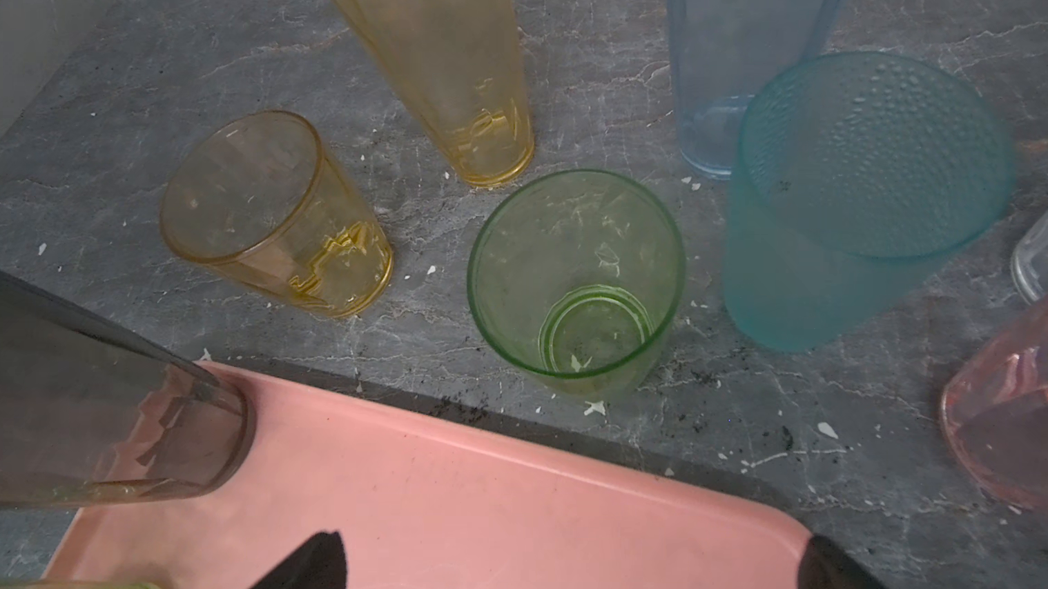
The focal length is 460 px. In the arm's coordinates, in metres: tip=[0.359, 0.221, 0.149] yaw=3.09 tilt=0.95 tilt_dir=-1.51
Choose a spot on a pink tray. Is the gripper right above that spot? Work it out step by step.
Pink tray: at (551, 575)
Going straight down, the gripper lands at: (612, 547)
Error right in the image ≈ -0.029 m
Error up in the image ≈ -0.011 m
Image right, in the arm's axes = (cos(yaw), sin(yaw)) = (cos(3.09), sin(3.09)) = (-0.999, 0.052)
Image up, in the arm's axes = (-sin(yaw), cos(yaw)) = (-0.052, -0.999)
Move = error right * image right + error up * image up = -0.029 * (-0.999, 0.052) + (-0.011) * (-0.052, -0.999) = (0.030, 0.009) m
Goal = tip + move = (0.359, 0.221) + (0.030, 0.009) = (0.389, 0.230) m
Length of the move = sqrt(0.030^2 + 0.009^2) = 0.031 m
Lined up (within 0.02 m)? 0.031 >= 0.02, so no
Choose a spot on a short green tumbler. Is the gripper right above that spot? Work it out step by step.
Short green tumbler: at (578, 302)
Going straight down, the gripper lands at: (612, 547)
Error right in the image ≈ -0.014 m
Error up in the image ≈ 0.116 m
Image right, in the arm's axes = (cos(yaw), sin(yaw)) = (cos(3.09), sin(3.09)) = (-0.999, 0.052)
Image up, in the arm's axes = (-sin(yaw), cos(yaw)) = (-0.052, -0.999)
Move = error right * image right + error up * image up = -0.014 * (-0.999, 0.052) + 0.116 * (-0.052, -0.999) = (0.008, -0.117) m
Goal = tip + move = (0.359, 0.221) + (0.008, -0.117) = (0.367, 0.104) m
Length of the move = sqrt(0.008^2 + (-0.117)^2) = 0.117 m
Lined up (within 0.02 m)? 0.117 >= 0.02, so no
